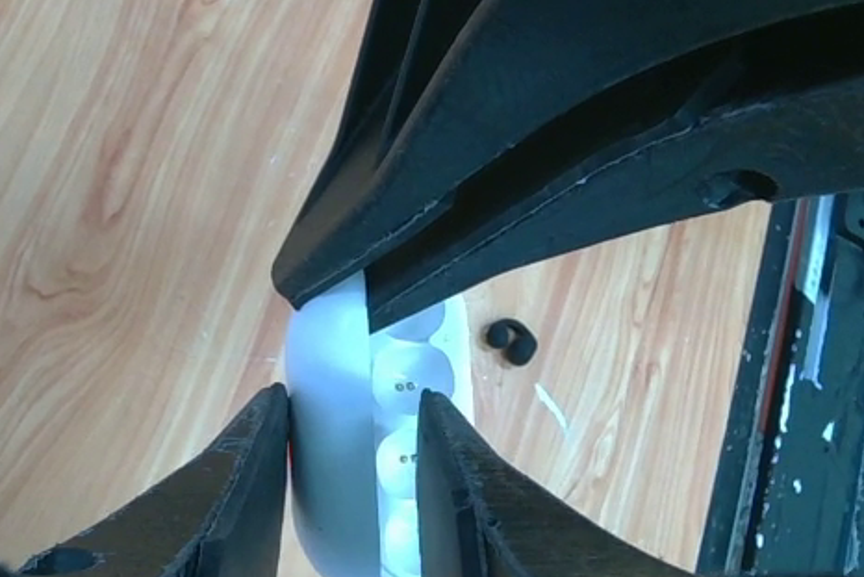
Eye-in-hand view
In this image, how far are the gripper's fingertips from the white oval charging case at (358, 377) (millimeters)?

around 15 millimeters

